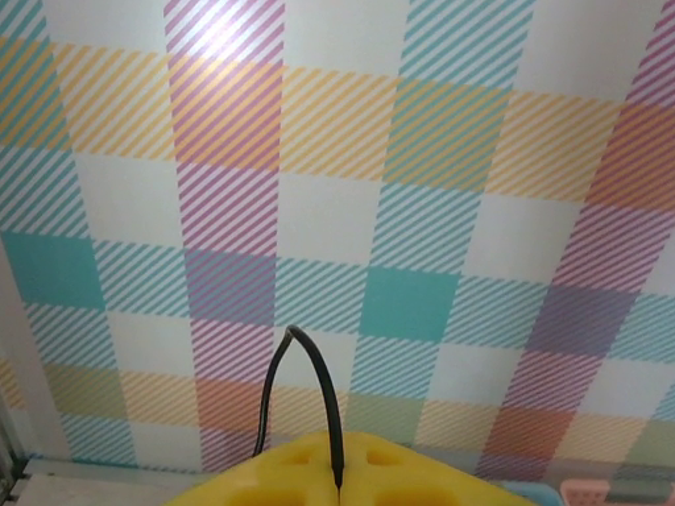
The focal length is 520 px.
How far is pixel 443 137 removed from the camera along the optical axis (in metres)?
0.42

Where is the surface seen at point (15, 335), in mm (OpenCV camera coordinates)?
(-349, 89, 553)

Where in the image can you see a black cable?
(331, 402)

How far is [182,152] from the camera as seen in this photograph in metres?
0.43

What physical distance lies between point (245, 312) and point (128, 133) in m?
0.20

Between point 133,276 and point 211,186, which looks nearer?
point 211,186

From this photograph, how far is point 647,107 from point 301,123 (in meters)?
0.27

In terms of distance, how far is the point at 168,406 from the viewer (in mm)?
608

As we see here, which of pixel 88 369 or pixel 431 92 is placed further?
pixel 88 369

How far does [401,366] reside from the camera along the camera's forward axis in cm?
55.9

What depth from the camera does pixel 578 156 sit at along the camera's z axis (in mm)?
423

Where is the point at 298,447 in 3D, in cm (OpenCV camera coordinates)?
(-0.6, 3.1, 8.2)

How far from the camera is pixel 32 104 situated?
1.355 feet

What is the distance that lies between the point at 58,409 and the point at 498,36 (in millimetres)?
620

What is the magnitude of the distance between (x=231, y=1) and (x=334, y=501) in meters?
0.38

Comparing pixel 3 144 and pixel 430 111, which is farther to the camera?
pixel 3 144

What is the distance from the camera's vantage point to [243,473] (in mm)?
73

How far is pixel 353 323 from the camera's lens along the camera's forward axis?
528 mm
